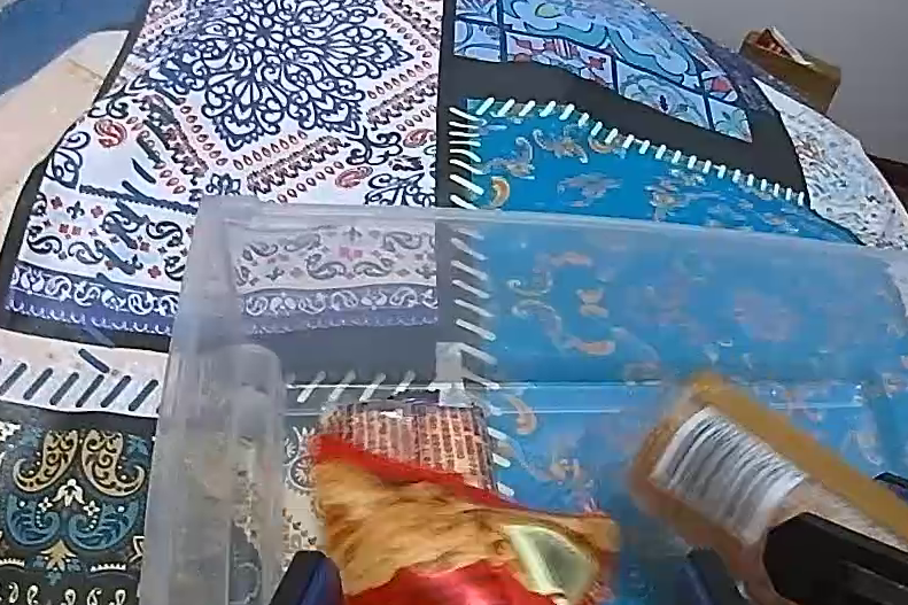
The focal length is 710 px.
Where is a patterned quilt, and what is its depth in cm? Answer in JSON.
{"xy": [194, 61], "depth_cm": 27.2}
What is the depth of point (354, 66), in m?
0.310
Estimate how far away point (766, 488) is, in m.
0.149
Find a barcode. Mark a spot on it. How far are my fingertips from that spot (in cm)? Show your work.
Where the fingertips would meet: at (509, 570), depth ≈ 13.1 cm
Barcode: at (711, 465), depth ≈ 15.6 cm
Ahead = object depth - fingertip depth = 15.6 - 13.1 = 2.5 cm
Right of the fingertips ≈ 4.6 cm
Down from the fingertips ≈ -1.7 cm
Distance = sqrt(ahead^2 + right^2 + down^2) = sqrt(2.5^2 + 4.6^2 + (-1.7)^2) = 5.5 cm
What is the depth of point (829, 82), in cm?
109.7
